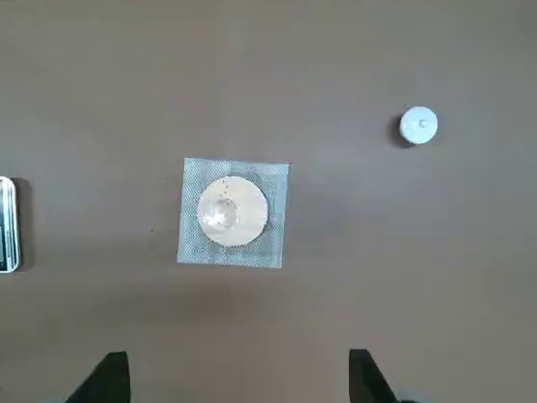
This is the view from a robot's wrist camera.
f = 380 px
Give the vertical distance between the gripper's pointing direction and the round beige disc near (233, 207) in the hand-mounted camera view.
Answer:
Up 3.7 centimetres
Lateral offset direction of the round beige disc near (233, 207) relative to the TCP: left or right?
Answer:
Left
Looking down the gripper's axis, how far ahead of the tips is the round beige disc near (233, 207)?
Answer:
About 29.1 centimetres
